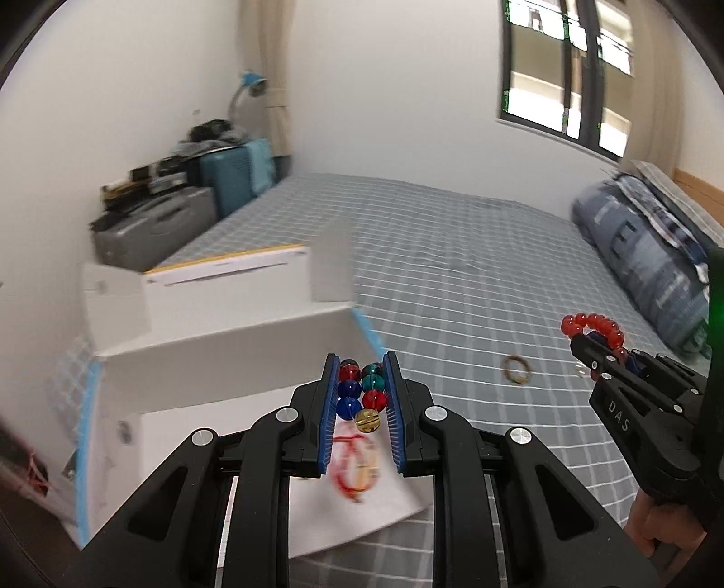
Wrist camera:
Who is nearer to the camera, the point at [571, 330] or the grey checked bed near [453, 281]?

The point at [571, 330]

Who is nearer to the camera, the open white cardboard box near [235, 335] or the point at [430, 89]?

The open white cardboard box near [235, 335]

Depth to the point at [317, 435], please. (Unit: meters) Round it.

0.07 m

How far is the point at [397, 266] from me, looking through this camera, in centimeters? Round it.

69 cm

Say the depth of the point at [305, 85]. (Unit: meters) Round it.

1.01 m

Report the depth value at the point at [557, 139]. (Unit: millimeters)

859 mm

